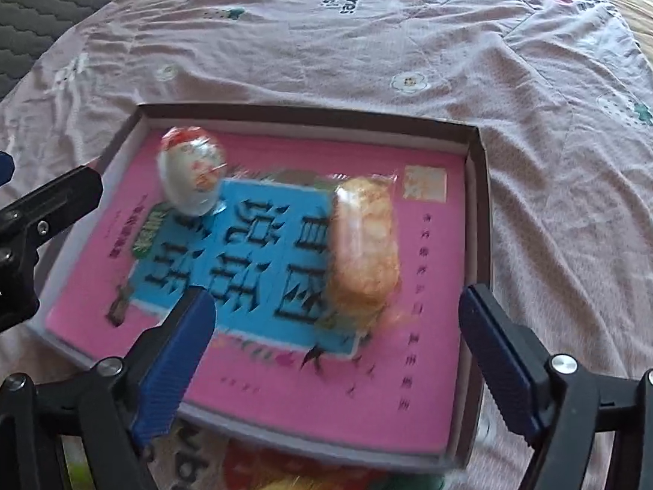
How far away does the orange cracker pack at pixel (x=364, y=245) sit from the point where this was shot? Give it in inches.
8.2 inches
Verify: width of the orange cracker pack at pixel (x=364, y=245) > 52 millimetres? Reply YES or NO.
NO
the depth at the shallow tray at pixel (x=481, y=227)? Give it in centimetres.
22.0 centimetres
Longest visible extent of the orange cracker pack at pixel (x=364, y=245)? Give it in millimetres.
97 millimetres
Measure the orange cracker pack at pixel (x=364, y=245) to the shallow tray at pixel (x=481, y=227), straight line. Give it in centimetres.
7.6 centimetres
